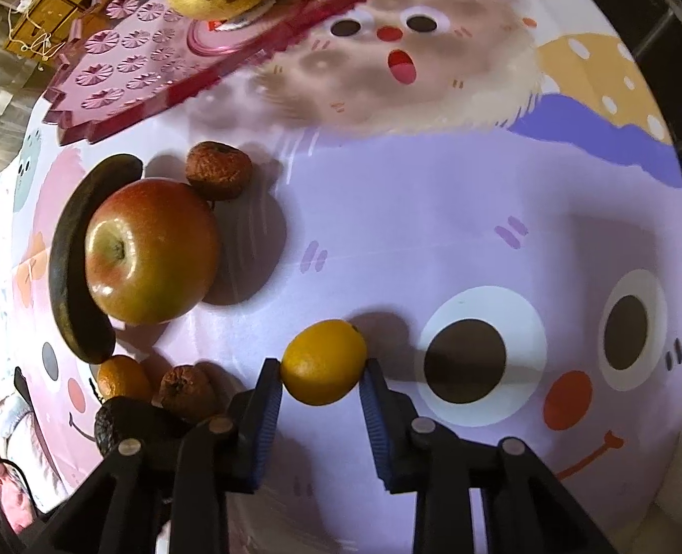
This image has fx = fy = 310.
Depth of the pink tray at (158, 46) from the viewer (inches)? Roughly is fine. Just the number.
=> 6
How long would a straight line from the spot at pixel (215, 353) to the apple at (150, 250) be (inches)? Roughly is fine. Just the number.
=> 3
